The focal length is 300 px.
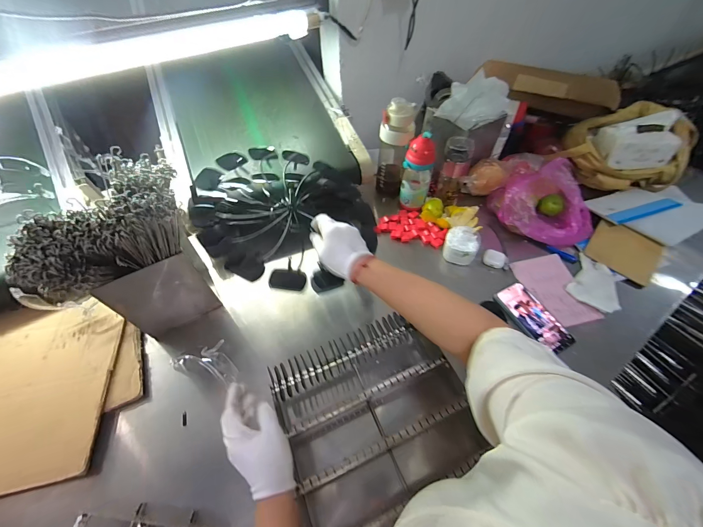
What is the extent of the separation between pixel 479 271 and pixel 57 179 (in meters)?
1.05

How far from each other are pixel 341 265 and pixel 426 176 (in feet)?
1.49

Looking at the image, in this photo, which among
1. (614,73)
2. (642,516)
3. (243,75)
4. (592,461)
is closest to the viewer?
(642,516)

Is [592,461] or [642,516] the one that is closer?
[642,516]

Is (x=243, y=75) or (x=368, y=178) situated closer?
(x=368, y=178)

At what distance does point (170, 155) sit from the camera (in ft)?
2.43

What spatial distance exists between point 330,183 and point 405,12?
1.683 feet

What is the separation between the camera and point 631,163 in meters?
0.77

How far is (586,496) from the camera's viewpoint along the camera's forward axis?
0.18m

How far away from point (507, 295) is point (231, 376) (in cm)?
60.8

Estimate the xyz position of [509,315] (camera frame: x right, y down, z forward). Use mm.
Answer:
(329, 108, 623)

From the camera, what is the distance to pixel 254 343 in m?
0.64

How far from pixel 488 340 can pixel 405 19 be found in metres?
0.89

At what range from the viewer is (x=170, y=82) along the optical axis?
32.85 inches

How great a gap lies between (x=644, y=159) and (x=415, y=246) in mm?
660

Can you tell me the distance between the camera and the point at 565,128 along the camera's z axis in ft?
2.98

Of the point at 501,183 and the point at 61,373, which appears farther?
the point at 501,183

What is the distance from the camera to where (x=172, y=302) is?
0.65 m

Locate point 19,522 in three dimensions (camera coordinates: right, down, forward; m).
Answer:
(-0.562, 0.439, 0.505)

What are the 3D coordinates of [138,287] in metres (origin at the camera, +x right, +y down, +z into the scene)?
(-0.454, 0.051, 0.636)

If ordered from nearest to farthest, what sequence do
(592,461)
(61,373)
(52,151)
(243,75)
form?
(592,461), (61,373), (52,151), (243,75)

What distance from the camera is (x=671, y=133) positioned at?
0.73 m

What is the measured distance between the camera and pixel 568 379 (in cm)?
26.8
